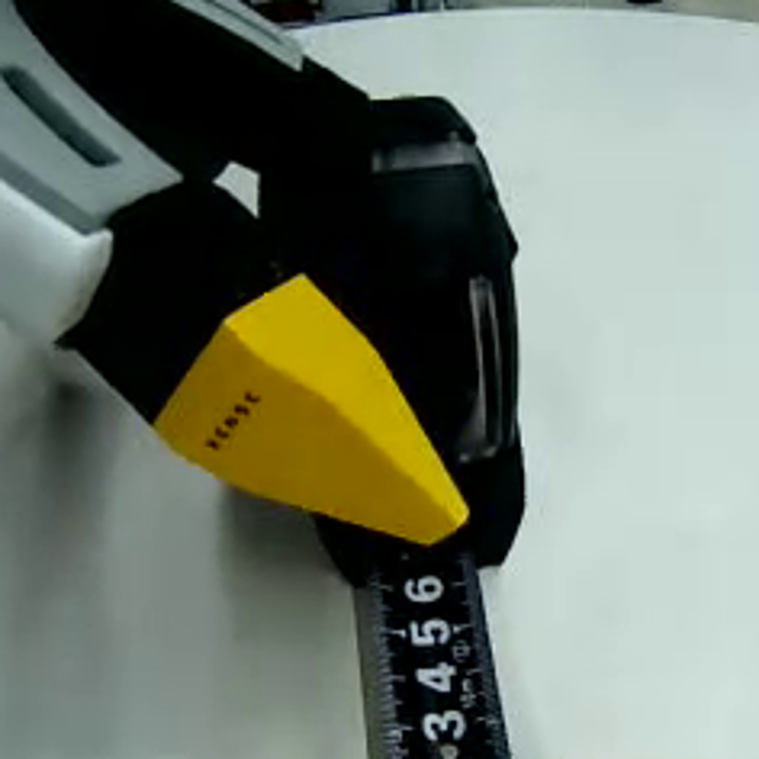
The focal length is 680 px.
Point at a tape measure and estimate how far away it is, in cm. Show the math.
Pixel: (429, 670)
Endpoints: (373, 731), (500, 707)
Apparent span = sqrt((500 - 373)**2 + (731 - 707)**2) = 129 px
Actual span ~ 2.4 cm
Depth = focal length * actual span / apparent span = 680 * 2.4 / 129 = 12.7 cm
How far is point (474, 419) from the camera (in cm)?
12.4
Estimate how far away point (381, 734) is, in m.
0.118
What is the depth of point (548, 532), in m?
0.160
